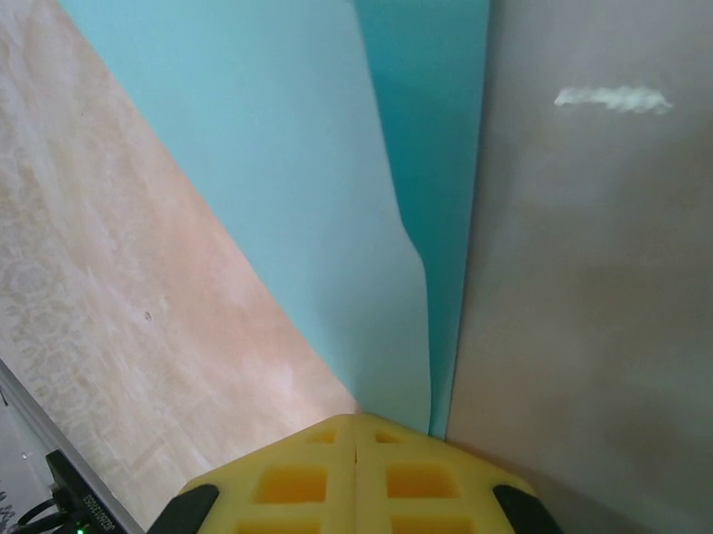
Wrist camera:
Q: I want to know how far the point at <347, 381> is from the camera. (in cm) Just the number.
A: 9
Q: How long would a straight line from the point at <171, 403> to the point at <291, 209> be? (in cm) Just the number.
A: 12
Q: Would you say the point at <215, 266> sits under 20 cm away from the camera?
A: yes
